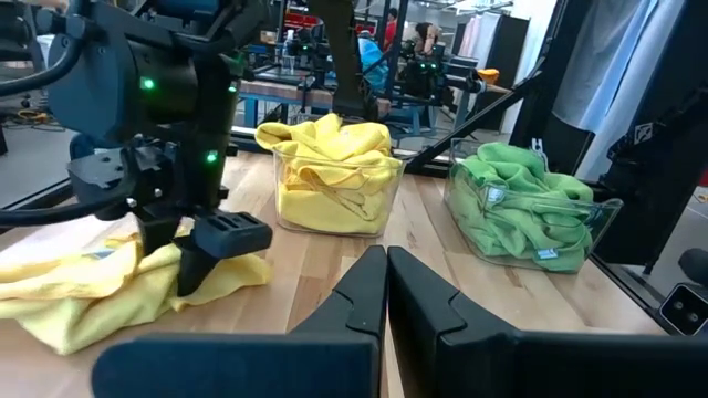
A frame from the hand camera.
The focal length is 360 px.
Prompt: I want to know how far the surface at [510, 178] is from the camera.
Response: 49.4 centimetres

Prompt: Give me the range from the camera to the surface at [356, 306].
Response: 6.8 centimetres

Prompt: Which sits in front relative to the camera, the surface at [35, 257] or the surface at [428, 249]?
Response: The surface at [35, 257]

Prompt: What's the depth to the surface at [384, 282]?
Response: 7.9 centimetres

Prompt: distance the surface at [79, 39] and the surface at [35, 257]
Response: 26.7 centimetres

